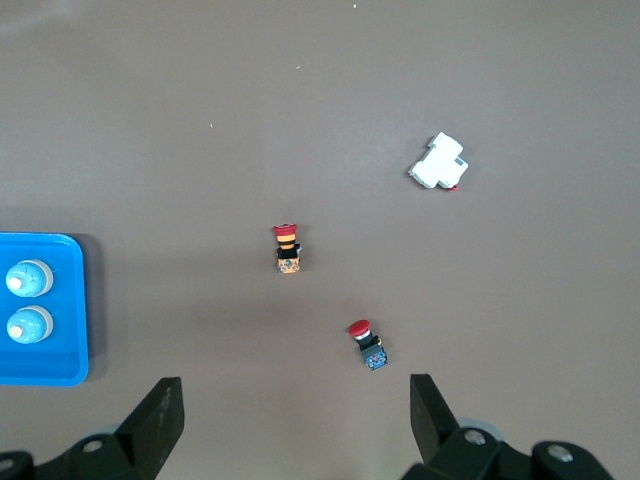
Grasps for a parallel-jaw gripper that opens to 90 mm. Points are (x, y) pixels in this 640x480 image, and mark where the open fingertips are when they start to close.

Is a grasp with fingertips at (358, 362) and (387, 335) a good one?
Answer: Yes

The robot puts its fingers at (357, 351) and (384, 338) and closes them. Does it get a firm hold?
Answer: Yes

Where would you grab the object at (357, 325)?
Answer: [[354, 349], [384, 334]]

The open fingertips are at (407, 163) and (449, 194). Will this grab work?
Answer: Yes

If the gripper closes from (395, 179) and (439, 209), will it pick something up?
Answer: No

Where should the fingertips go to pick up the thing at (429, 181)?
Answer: [[417, 151], [460, 182]]

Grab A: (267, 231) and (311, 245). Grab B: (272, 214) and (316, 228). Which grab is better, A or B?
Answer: A

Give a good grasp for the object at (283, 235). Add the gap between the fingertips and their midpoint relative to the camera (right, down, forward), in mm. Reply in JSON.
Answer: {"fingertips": [[273, 248], [306, 246]], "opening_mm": 56, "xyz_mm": [-54, 10, 645]}

